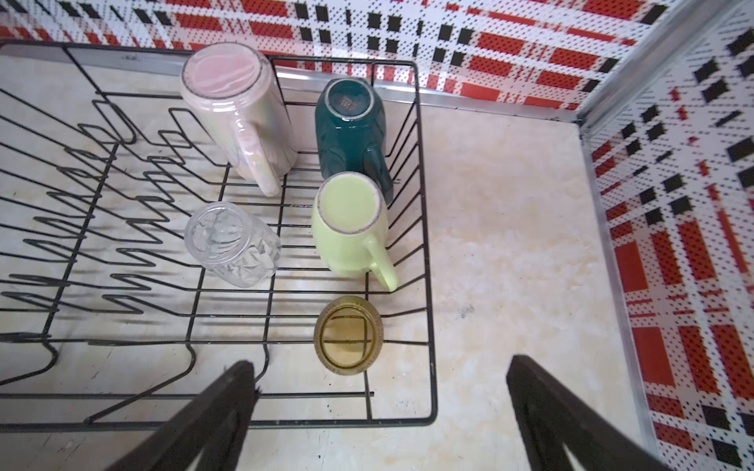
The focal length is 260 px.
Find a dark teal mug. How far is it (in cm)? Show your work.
Location: (349, 113)
Edge pixels: (317, 146), (384, 138)
Apparent span = √((384 - 317)² + (146 - 138)²) = 67 px
True span ≈ 7.0 cm
Distance = focal length · true span / apparent span = 260 · 7.0 / 67 = 27.2 cm
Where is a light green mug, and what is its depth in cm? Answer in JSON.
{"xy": [349, 211], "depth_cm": 22.8}
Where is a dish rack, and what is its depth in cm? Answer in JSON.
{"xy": [124, 327], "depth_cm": 29.9}
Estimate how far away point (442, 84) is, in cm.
46.6
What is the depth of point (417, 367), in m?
0.308
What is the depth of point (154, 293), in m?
0.313
